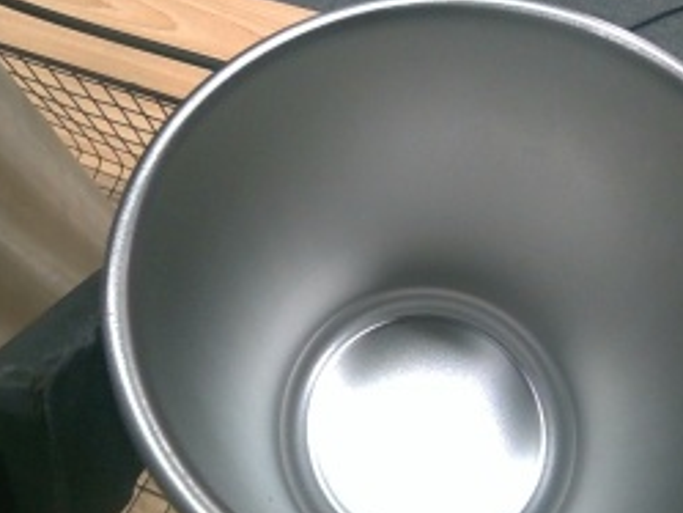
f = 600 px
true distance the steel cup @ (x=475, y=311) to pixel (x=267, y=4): 304 mm.
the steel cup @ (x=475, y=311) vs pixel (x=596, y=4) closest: The steel cup @ (x=475, y=311).
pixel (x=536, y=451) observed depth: 103 mm.
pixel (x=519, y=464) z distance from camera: 102 mm.
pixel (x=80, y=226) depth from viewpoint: 190 mm.
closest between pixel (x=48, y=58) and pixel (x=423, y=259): Pixel (x=423, y=259).
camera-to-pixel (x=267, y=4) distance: 361 mm.
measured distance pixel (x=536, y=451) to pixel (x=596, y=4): 1349 mm.
